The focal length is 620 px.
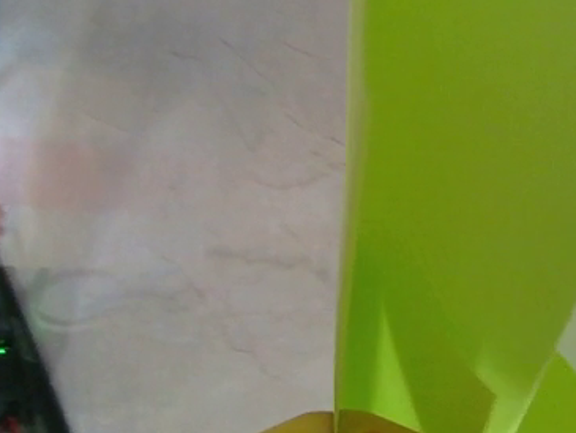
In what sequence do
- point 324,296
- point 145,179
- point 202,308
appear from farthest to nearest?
point 145,179 > point 202,308 > point 324,296

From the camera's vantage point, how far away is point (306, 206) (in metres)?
0.214

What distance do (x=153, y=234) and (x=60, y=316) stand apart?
5.28 inches

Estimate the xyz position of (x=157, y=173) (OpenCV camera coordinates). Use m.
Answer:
(-0.062, -0.021, 0.302)

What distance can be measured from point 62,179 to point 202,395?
0.676 feet

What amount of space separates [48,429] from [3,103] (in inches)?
10.85

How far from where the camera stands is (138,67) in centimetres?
32.5

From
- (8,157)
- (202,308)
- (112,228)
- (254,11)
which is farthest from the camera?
(8,157)

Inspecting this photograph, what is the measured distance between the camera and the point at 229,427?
24.5 centimetres

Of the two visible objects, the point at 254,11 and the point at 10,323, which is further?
the point at 10,323

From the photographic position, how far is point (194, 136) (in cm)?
27.5

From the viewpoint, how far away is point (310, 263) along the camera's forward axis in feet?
0.693

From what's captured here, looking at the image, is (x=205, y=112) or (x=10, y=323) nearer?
(x=205, y=112)

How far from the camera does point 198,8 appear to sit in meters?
0.279

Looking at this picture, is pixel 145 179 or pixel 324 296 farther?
pixel 145 179

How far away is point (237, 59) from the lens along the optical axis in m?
0.251

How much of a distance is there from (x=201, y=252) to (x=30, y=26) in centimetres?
30.6

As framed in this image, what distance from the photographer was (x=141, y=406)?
30.5cm

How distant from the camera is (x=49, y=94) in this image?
433 millimetres

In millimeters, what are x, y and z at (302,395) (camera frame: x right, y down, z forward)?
(5, 61, 211)

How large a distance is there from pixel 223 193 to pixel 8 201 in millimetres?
308

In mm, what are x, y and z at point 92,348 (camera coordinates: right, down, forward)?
(-110, 74, 356)

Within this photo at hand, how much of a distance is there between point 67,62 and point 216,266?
223 millimetres
